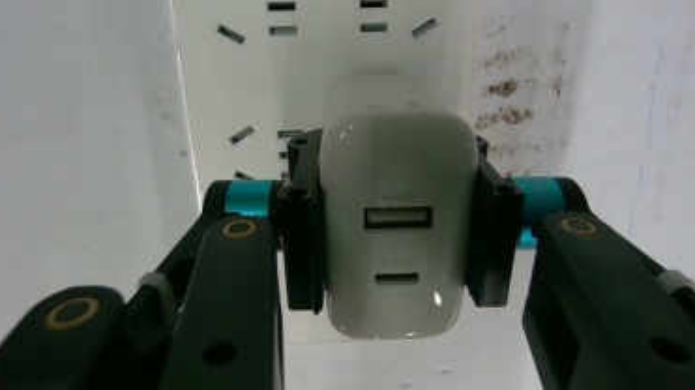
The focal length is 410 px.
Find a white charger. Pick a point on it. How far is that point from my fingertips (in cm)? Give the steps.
Where the fingertips would meet: at (376, 188), depth ≈ 11.2 cm
White charger: at (398, 150), depth ≈ 8.3 cm
Forward = object depth − fingertip depth = 8.3 − 11.2 = -2.9 cm
Right of the fingertips ≈ 0.2 cm
Down from the fingertips ≈ -0.9 cm
Total distance = √(forward² + right² + down²) = √((-2.9)² + 0.2² + (-0.9)²) = 3.0 cm
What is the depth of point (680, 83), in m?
0.154
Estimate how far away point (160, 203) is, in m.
0.154
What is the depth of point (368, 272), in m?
0.091
